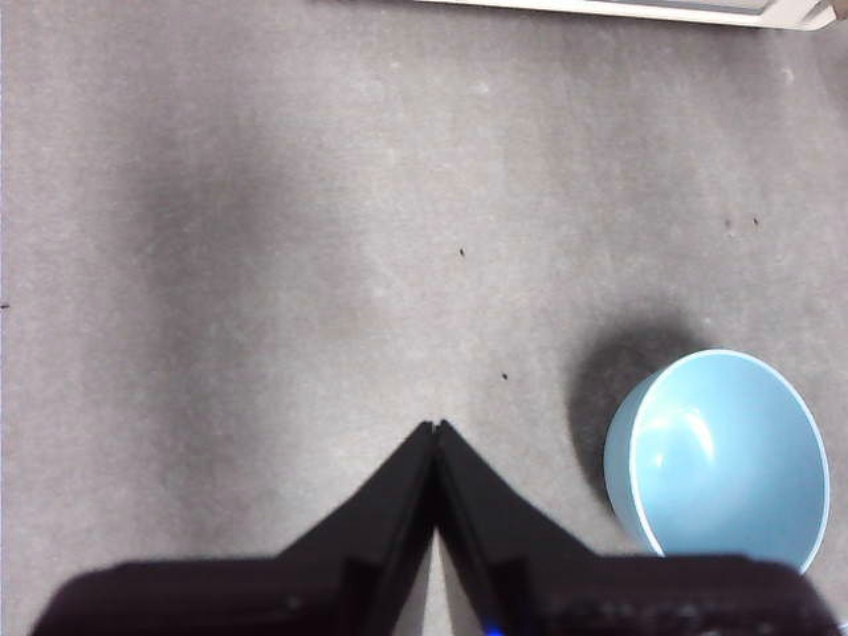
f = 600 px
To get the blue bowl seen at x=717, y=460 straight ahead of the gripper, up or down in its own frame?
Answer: Down.
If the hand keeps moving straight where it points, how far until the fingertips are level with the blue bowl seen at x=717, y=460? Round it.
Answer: 18 cm.
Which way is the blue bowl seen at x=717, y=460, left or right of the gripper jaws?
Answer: Right.
